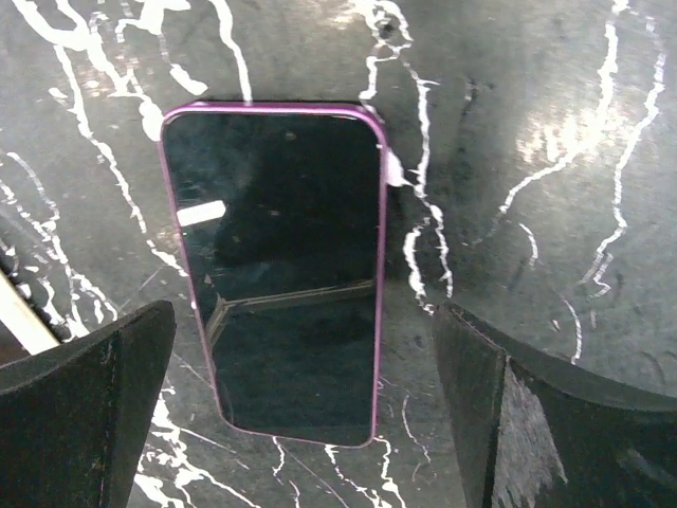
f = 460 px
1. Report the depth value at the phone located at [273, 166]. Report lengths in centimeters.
14.1 centimeters
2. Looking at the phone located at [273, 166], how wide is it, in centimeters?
7.1 centimeters
